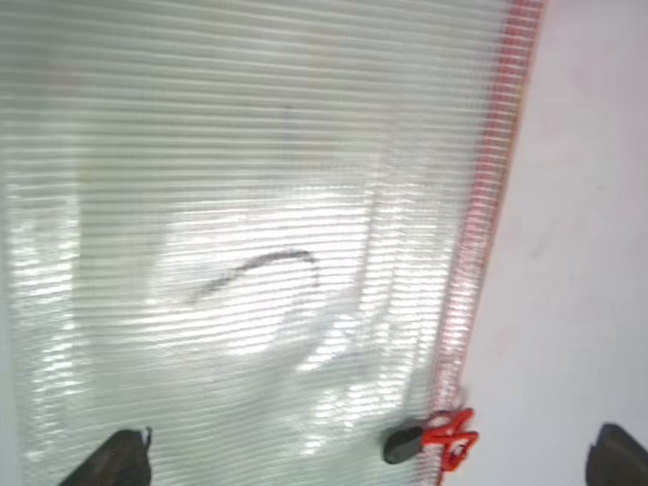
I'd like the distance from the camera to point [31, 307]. 166 millimeters.
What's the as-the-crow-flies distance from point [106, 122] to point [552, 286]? 206 millimeters.
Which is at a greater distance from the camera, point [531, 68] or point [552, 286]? Point [552, 286].
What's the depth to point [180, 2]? 138 millimeters.
